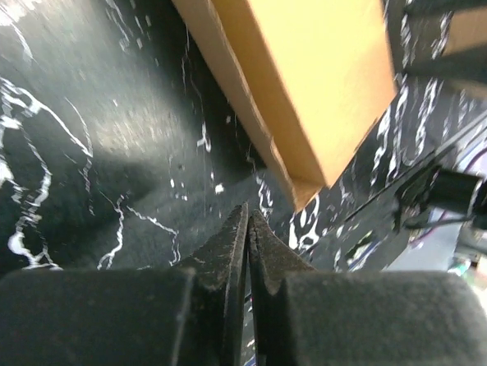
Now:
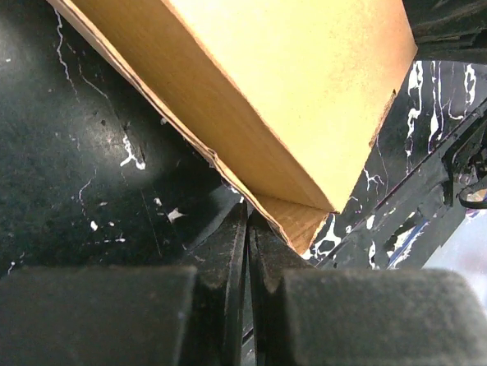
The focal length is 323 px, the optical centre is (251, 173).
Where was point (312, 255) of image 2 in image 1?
[297, 246]
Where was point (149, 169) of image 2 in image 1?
[212, 150]
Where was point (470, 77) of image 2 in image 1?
[420, 135]
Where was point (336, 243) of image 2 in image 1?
[314, 242]
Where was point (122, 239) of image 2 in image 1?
[185, 198]
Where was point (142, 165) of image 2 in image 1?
[209, 147]
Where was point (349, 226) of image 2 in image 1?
[325, 229]
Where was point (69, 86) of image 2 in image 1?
[182, 85]
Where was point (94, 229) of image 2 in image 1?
[172, 185]
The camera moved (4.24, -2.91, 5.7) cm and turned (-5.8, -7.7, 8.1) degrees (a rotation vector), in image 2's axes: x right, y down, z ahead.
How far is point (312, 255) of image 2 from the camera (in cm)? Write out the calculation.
In image 1: (297, 246)
Lens distortion: small
Without the rotation = (297, 246) rotated by (5.8, 7.7, -8.1) degrees = (349, 204)
Shift in y = 204 - 255 = -51 px
Pixels from centre = 204 - 173 = 31 px
Depth = (focal length × move down - pixels from centre × move ahead) / shift = (323 × (-2.91) - 31 × 5.7) / (-51) = (-939.93 - 176.7) / (-51) = -1116.63 / (-51) = 21.9 cm
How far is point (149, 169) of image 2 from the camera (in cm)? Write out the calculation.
In image 1: (212, 150)
Lens distortion: small
Without the rotation = (212, 150) rotated by (5.8, 7.7, -8.1) degrees = (250, 120)
Shift in x = 250 - 149 = 101 px
Pixels from centre = 250 - 251 = -1 px
Depth = (focal length × move right - pixels from centre × move ahead) / shift = (323 × 4.24 - (-1) × 5.7) / 101 = (1369.52 - (-5.7)) / 101 = 1375.22 / 101 = 13.6 cm
